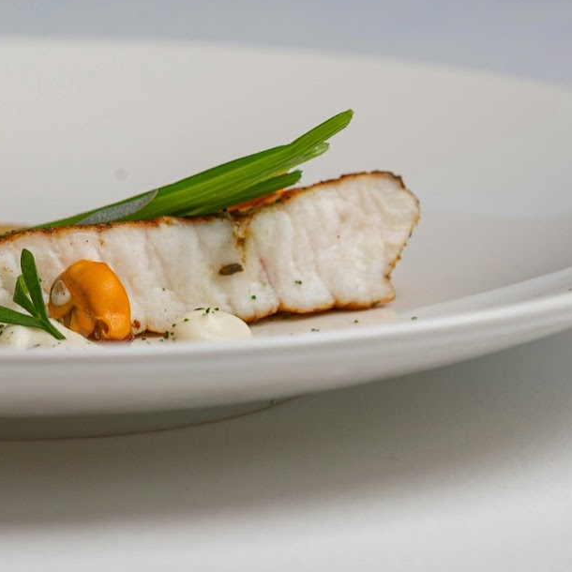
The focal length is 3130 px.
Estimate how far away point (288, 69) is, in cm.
70.8
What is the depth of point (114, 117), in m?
0.714
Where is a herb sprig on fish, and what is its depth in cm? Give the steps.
Position in the image: (219, 183)
Endpoints: (36, 228), (354, 114)
Size in pixels = √((354 − 36)² + (228 − 114)²) = 338 px
Actual size ≈ 6.6 cm
Depth = focal length × actual size ÷ size in pixels = 3130 × 6.6 ÷ 338 = 61.1 cm
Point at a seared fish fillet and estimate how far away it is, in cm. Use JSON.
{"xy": [223, 254], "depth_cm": 60.9}
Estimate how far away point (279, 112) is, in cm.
70.3
